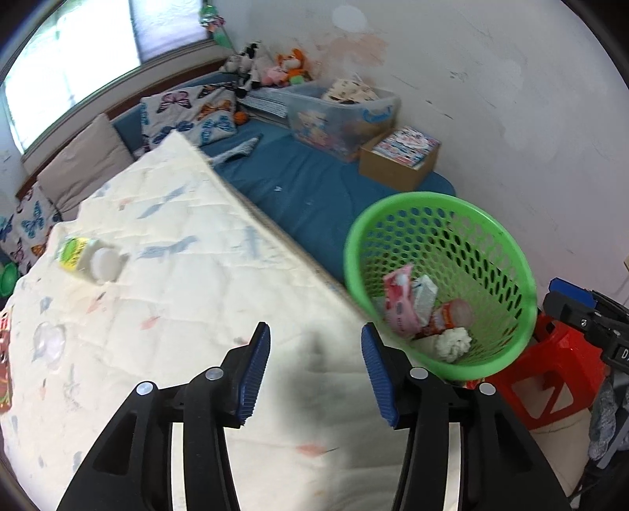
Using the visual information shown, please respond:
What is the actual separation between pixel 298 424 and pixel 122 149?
155.5cm

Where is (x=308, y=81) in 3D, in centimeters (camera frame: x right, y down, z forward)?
(-2.8, -98.6, 100.7)

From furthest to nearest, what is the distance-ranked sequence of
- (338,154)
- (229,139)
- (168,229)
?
(229,139) > (338,154) > (168,229)

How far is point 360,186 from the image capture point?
76.0 centimetres

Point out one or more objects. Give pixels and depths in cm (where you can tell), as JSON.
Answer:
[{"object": "red plastic stool", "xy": [550, 377]}, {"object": "red-and-white cup", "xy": [452, 315], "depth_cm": 34.6}, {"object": "blue mattress", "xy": [315, 185], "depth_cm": 77.5}, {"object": "pink wrapper", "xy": [401, 305], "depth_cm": 36.3}, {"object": "clear storage bin", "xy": [338, 116]}, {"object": "yellow-green label", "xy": [74, 252]}]

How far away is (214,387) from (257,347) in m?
0.03

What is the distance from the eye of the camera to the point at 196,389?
66mm

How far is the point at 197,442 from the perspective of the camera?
0.148ft

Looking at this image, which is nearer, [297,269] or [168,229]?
[297,269]

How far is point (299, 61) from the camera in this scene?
36.78 inches

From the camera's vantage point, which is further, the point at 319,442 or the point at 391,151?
the point at 391,151

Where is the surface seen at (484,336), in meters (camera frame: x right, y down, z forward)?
(0.259, 0.105, 0.291)

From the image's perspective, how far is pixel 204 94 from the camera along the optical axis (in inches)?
41.16

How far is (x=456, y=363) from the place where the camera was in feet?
0.95

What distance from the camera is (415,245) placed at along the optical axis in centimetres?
39.7

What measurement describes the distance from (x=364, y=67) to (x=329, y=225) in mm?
753

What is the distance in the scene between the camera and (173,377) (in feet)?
0.54

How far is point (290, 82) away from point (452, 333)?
1334 millimetres
